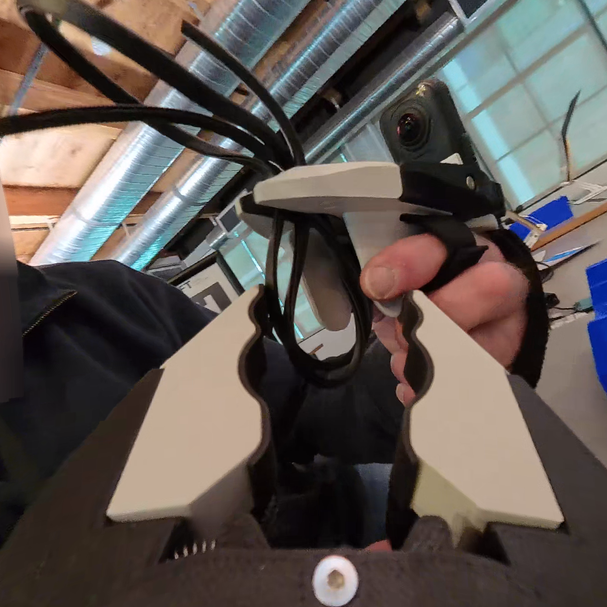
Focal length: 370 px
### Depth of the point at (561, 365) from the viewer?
18.7 in, roughly.

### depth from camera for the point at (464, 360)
3.6 in.

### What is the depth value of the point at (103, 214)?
146.6 in from the camera.

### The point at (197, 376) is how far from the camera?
Roughly 3.6 in.

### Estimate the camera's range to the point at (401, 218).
Close to 6.1 in.

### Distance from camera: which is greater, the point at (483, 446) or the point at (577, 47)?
The point at (577, 47), it's more distant.

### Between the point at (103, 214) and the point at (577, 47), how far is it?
207.9 in or so.

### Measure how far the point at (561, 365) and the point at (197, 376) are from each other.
About 21.5 in apart.

